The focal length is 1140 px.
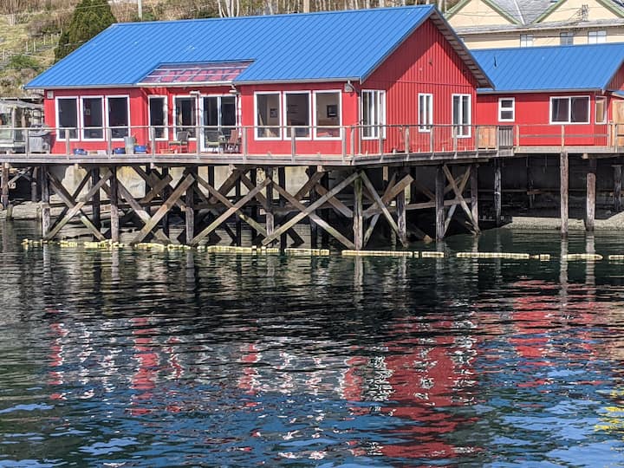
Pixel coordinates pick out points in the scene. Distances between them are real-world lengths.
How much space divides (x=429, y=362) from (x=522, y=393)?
2.81 metres

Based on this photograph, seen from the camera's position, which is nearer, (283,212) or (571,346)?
(571,346)

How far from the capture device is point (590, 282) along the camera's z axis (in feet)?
109

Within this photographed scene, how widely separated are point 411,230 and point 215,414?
2517 cm

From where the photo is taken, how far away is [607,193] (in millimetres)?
49500

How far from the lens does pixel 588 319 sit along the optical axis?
27438mm

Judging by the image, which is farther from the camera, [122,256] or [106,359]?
[122,256]

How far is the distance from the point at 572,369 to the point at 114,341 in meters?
9.94

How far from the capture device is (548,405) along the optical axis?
1984cm

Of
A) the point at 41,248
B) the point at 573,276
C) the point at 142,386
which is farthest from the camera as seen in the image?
the point at 41,248

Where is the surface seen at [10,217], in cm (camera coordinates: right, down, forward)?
(-1416, -79, 5384)

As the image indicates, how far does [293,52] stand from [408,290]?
12535mm

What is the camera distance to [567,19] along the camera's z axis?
68562 mm

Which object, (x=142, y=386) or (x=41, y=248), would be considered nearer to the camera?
(x=142, y=386)

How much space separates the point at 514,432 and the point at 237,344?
821cm

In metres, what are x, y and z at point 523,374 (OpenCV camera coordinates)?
(4.05, 2.70, 21.97)

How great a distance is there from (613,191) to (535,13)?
24.4 meters

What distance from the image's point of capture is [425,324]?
27.2m

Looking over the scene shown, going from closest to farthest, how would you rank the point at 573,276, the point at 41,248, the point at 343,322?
the point at 343,322 → the point at 573,276 → the point at 41,248

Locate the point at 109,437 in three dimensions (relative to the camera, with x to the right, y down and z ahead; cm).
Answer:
(-325, 326, 1839)

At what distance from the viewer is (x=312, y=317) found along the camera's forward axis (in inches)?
1101

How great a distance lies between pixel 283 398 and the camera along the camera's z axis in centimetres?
2044

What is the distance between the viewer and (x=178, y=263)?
1479 inches
